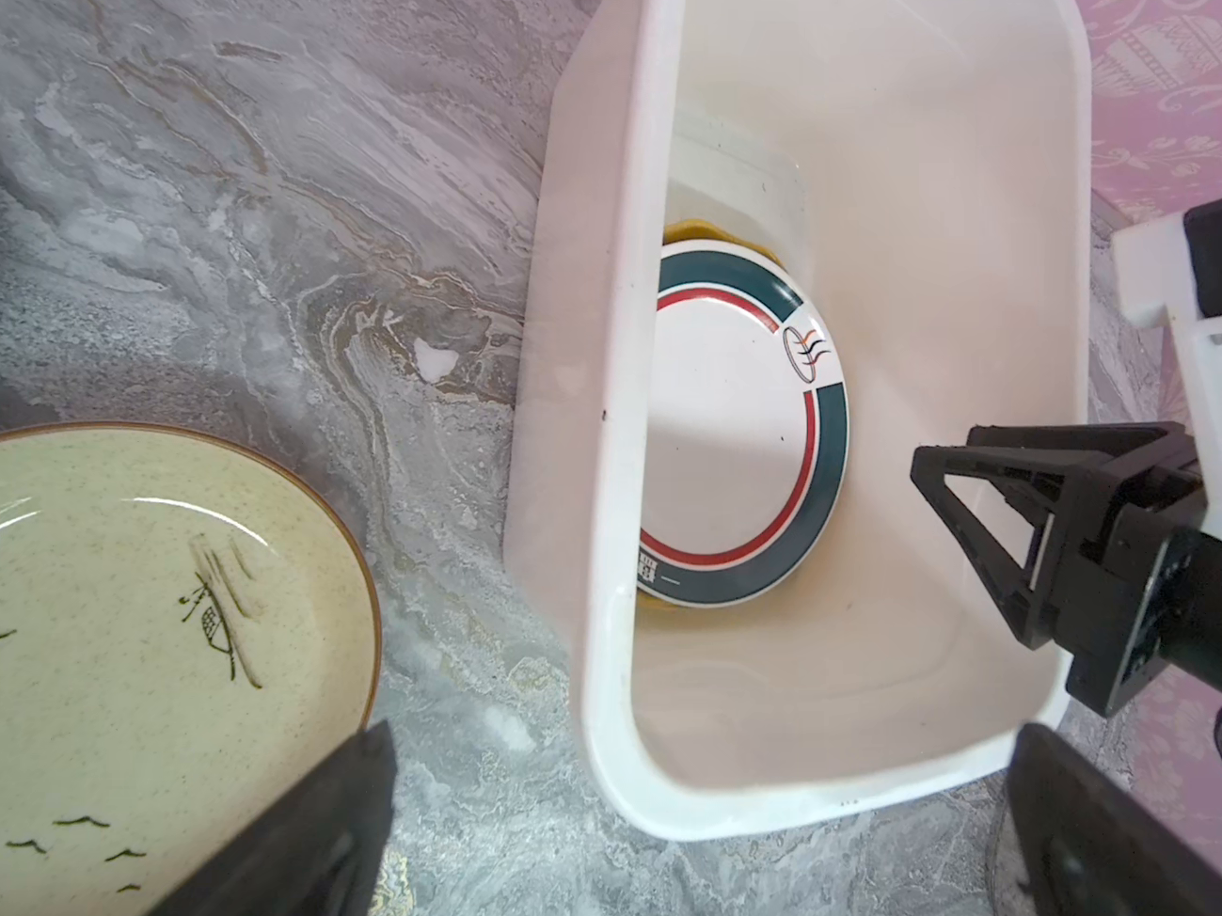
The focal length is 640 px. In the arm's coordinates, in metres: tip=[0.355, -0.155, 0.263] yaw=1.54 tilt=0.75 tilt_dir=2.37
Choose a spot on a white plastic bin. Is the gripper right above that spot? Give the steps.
White plastic bin: at (836, 19)
Spot straight below the gripper: (415, 543)
Gap right in the picture ≈ 0.170 m
Gap up in the picture ≈ 0.242 m
Picture right, in the arm's axes = (cos(yaw), sin(yaw)) = (cos(1.54), sin(1.54)) = (0.031, 1.000)
Picture up, in the arm's axes = (-sin(yaw), cos(yaw)) = (-1.000, 0.031)
Move = gap right × picture right + gap up × picture up = 0.170 × (0.031, 1.000) + 0.242 × (-1.000, 0.031) = (-0.237, 0.178) m
Goal = tip + move = (0.355, -0.155) + (-0.237, 0.178) = (0.118, 0.023) m
Length of the move = √((-0.237)² + 0.178²) = 0.296 m
Lined up (within 0.02 m)? 0.296 ≥ 0.02, so no
